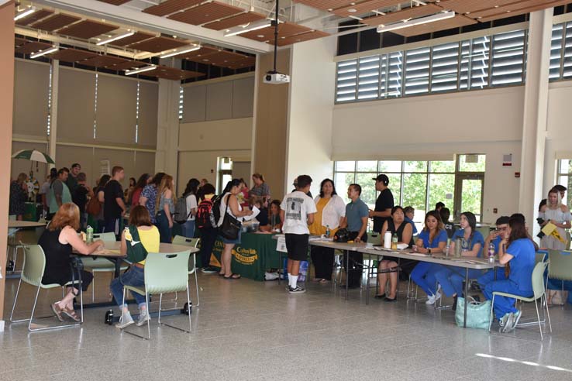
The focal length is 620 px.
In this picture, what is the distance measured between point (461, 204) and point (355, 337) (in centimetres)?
755

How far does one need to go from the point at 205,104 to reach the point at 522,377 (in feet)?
50.7

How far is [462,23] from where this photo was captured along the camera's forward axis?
34.6ft

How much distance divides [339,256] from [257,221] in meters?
1.61

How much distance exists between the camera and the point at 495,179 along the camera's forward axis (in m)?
11.9

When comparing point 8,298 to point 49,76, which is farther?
point 49,76

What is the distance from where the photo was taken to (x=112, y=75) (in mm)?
19531

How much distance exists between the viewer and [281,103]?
1425 cm

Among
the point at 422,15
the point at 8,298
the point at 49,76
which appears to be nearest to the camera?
the point at 8,298

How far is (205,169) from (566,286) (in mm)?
12720

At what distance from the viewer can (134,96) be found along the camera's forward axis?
20062 mm

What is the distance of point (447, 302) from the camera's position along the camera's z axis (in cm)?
781

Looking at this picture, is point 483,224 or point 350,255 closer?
point 350,255

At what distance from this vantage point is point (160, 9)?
10.8m

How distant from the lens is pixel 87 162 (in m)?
19.1

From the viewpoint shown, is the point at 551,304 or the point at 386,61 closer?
the point at 551,304

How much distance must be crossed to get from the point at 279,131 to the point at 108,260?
772cm

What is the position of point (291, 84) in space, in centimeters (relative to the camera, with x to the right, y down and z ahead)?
(11, -240, 1402)

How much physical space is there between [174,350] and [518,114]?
28.5 feet

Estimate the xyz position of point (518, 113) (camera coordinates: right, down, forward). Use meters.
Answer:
(4.29, -1.42, 11.48)

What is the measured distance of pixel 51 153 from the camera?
18172mm

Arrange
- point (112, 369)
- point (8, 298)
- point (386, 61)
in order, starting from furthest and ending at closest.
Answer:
1. point (386, 61)
2. point (8, 298)
3. point (112, 369)

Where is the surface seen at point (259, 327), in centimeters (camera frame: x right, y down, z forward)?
(-26, 133, 605)
